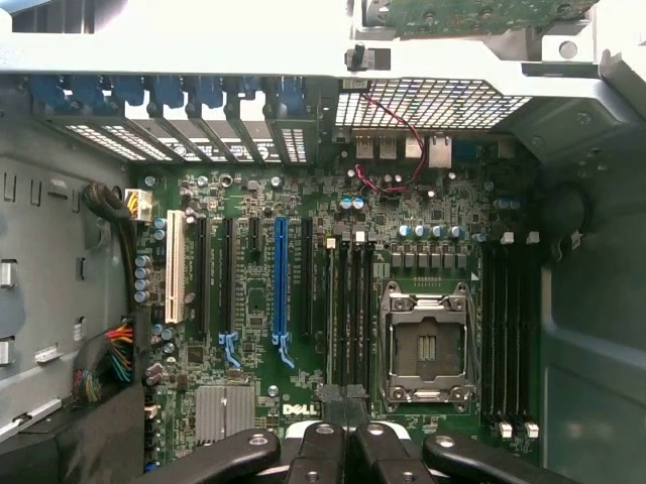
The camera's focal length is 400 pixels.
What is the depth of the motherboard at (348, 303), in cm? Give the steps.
Actual span ≈ 29.9 cm
Opposite edges: (147, 307), (521, 301)
Span in the image = √((521 - 147)² + (307 - 301)²) = 374 px
Depth = focal length × actual span / span in the image = 400 × 29.9 / 374 = 32.0 cm
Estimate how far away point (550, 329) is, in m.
0.309
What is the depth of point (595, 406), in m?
0.256
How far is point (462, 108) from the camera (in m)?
0.244
